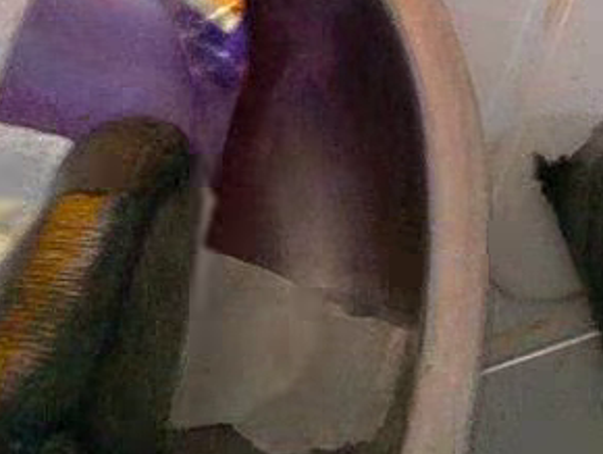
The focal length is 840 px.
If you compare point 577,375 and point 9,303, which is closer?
point 9,303

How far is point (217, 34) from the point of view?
11.6cm

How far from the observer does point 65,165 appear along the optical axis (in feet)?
0.307

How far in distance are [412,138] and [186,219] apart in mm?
27

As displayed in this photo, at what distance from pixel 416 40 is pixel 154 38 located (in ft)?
0.132

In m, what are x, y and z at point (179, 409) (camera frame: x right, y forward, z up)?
(-0.014, 0.102, -0.021)

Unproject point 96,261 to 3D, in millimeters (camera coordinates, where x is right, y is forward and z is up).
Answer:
(-17, 72, -3)

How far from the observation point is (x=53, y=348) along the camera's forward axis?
64 millimetres

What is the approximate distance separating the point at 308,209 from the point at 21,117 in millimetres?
37

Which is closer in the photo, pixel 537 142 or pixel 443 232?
pixel 443 232

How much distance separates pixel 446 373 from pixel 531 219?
0.126 feet

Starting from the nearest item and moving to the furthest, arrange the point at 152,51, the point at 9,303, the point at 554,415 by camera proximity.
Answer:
1. the point at 9,303
2. the point at 554,415
3. the point at 152,51

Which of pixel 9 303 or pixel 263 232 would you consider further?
pixel 263 232

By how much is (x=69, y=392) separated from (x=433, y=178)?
1.50 inches

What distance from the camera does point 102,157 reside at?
9.0 centimetres

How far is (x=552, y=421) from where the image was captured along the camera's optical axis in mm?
89

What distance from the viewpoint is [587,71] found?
0.110 meters

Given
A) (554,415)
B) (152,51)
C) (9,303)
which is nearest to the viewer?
(9,303)

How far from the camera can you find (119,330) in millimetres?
70

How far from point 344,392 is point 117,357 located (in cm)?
3.3

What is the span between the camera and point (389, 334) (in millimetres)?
96

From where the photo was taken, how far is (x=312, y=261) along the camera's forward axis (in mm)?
106

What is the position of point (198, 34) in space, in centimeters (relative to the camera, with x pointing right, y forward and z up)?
(-1.4, 11.6, 2.7)
